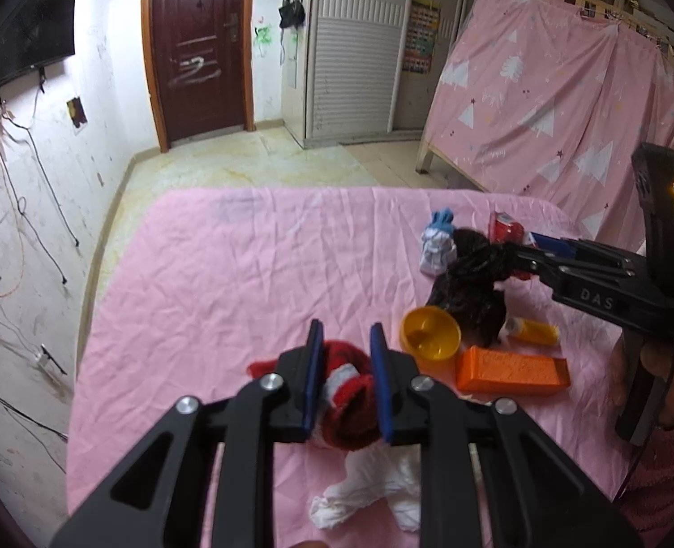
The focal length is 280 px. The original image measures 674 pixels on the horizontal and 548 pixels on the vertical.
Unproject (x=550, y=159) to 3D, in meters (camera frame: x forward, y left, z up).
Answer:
(0.953, -1.034, 0.549)

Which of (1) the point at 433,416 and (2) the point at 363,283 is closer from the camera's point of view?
(1) the point at 433,416

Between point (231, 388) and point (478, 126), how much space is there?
1657 millimetres

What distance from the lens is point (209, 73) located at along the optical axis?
64.92 inches

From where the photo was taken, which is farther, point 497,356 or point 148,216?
point 148,216

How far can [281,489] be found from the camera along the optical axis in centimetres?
11.6

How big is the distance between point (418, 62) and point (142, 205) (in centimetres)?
234.8

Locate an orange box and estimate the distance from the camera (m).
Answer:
(512, 371), 0.145 m

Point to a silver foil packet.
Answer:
(438,252)

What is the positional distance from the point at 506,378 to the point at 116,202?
2170 mm

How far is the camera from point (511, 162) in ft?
3.783

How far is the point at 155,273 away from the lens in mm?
204

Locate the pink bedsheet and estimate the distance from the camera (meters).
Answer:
(216,270), 0.212 meters

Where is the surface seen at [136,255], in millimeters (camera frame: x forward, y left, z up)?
(215, 194, 16)

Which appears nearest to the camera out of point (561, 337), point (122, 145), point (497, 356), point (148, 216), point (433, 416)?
point (433, 416)

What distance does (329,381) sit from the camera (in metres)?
0.099

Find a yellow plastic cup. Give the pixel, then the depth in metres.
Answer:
(430, 336), 0.175 metres

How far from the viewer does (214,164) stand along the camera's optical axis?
1786 mm

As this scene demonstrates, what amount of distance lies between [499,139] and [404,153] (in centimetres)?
95.6

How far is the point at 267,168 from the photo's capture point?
175.5 cm

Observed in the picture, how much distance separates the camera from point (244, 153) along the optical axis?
190.0 centimetres
